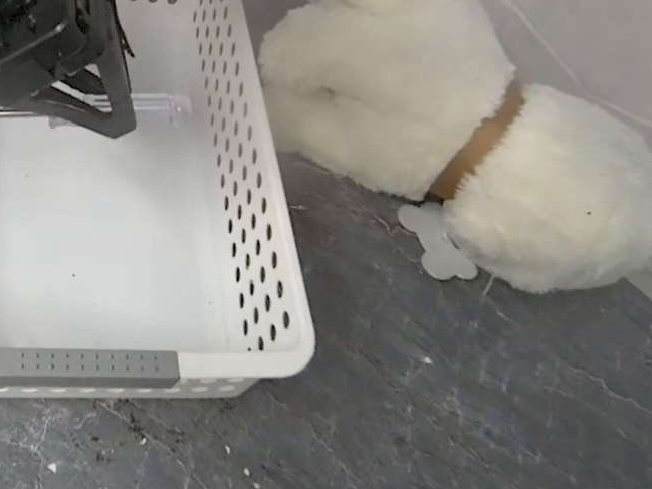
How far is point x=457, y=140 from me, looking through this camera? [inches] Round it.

17

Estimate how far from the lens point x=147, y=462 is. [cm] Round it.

35

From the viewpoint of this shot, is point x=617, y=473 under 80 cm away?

Yes

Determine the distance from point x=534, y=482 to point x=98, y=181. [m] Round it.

0.29

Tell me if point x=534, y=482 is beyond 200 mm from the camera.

Yes

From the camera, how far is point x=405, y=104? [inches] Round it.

17

